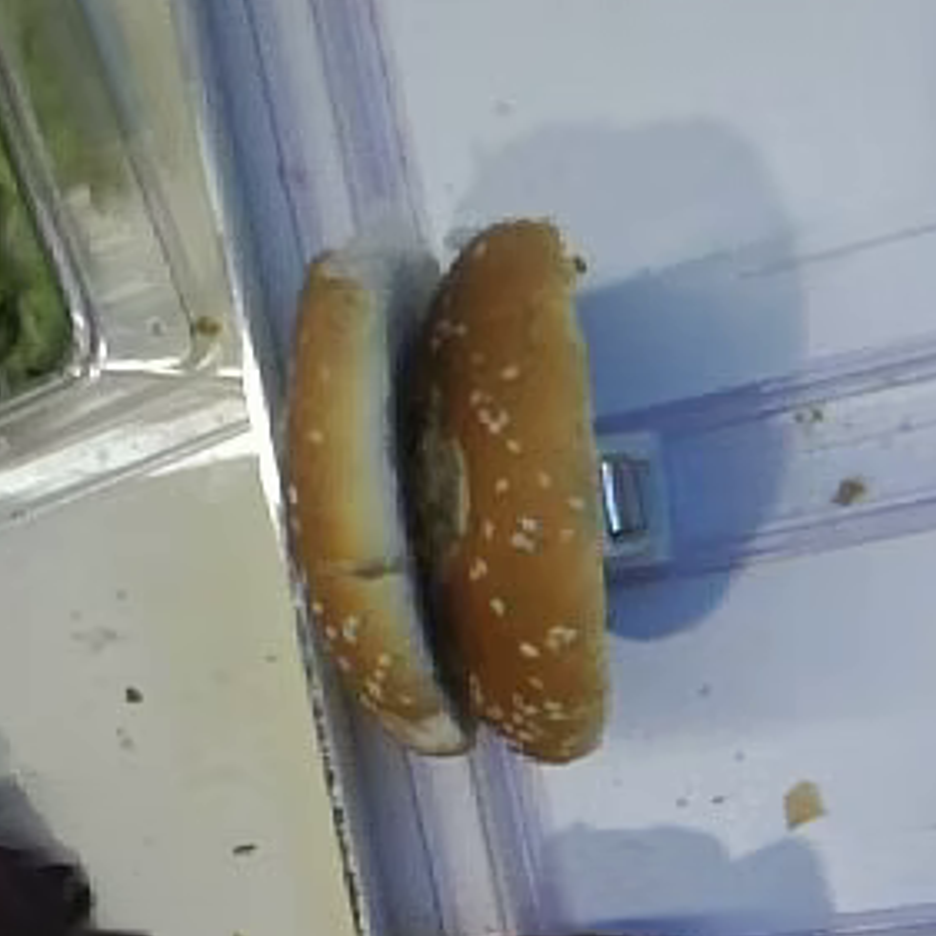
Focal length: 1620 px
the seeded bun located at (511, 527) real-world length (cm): 8.6
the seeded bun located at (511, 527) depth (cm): 24.4
